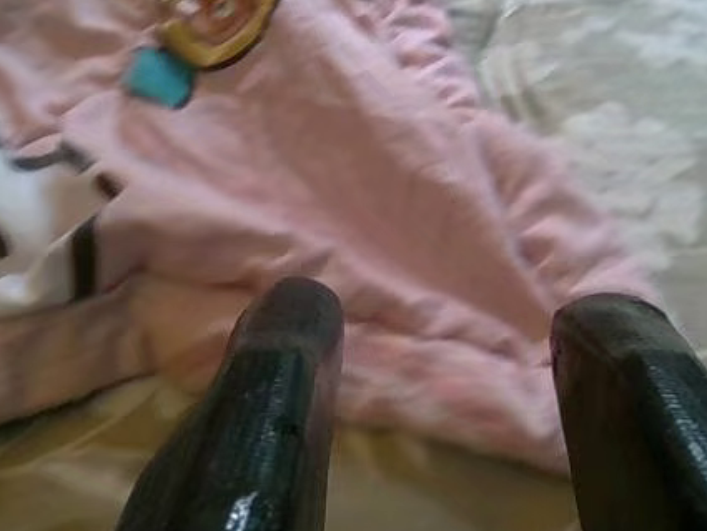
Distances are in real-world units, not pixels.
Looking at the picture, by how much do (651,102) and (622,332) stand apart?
1.103ft

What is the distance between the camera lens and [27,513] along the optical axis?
27.6cm

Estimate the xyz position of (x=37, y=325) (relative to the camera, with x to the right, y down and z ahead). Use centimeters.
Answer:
(-12.9, 2.5, 27.7)

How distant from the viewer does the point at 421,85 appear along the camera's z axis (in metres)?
0.343

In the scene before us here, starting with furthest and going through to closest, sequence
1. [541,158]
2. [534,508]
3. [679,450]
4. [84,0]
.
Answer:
1. [84,0]
2. [541,158]
3. [534,508]
4. [679,450]

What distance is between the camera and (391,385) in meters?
0.264

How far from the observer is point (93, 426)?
0.284 meters

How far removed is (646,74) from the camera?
0.385 meters

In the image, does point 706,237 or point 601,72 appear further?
point 601,72

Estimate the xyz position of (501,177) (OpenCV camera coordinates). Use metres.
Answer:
(0.070, -0.041, 0.311)

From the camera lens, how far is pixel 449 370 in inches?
10.42

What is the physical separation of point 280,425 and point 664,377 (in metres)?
0.040

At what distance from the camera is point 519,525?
255mm

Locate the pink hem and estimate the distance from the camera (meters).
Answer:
[411, 235], 0.295 meters

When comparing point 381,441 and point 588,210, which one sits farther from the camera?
point 588,210

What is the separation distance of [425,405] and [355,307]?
50 mm

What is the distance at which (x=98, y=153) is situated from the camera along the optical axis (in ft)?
1.032

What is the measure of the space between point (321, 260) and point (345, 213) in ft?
0.108
